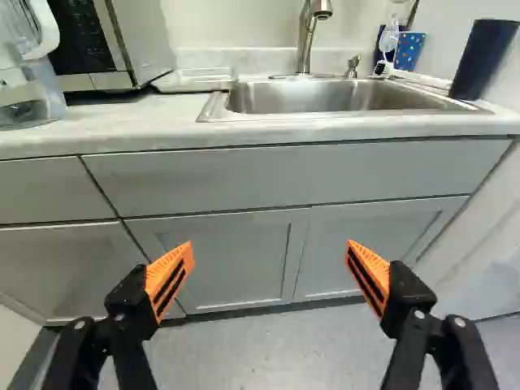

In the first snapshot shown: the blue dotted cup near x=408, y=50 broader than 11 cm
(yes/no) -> No
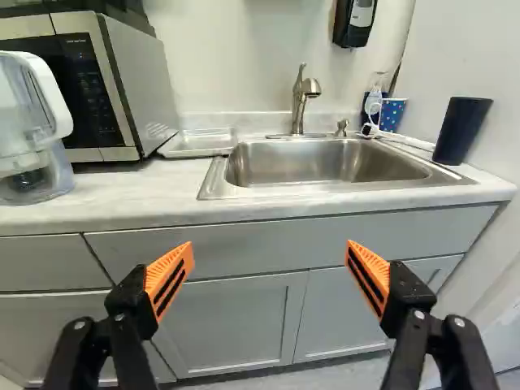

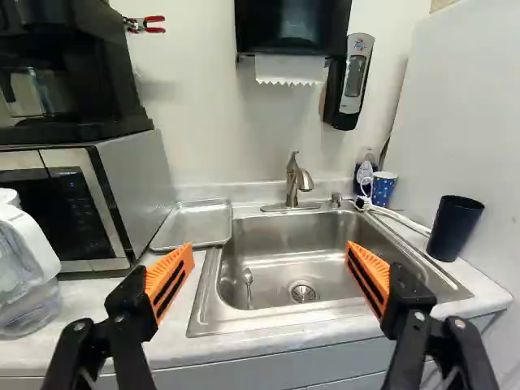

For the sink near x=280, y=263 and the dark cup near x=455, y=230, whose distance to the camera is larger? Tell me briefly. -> I'd go with the sink.
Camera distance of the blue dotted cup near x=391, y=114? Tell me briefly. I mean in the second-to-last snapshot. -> It's roughly 74.4 cm from the lens.
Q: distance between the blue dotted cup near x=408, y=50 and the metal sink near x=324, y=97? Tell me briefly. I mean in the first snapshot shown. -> They're about 31.2 cm apart.
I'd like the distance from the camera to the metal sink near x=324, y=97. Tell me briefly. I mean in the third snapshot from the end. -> That's 75.0 cm.
